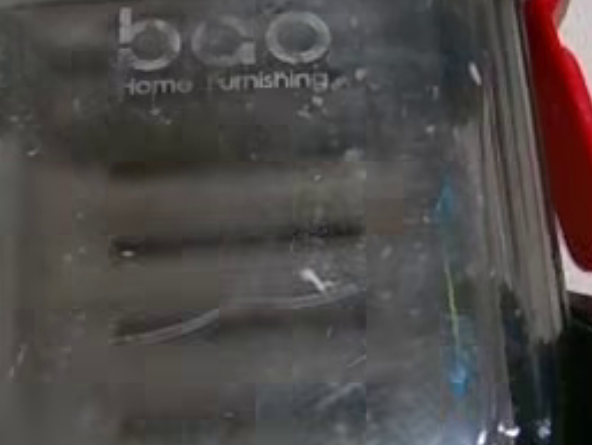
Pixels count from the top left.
Given the spot at pixel <551, 86> and the spot at pixel <348, 284>, return the one closer to the camera.
the spot at pixel <348, 284>

Guess how far the spot at pixel <266, 376> is from the lens. Give it in inches.
3.1 inches

Give the depth of the spot at pixel <404, 180> relative to the camera. Give it in inches.
3.4 inches

the camera and the spot at pixel <431, 365> more than 2 inches apart? (Y/N)
Y

For this image, determine the depth of the spot at pixel <298, 153>. Give it in inches.
3.4 inches

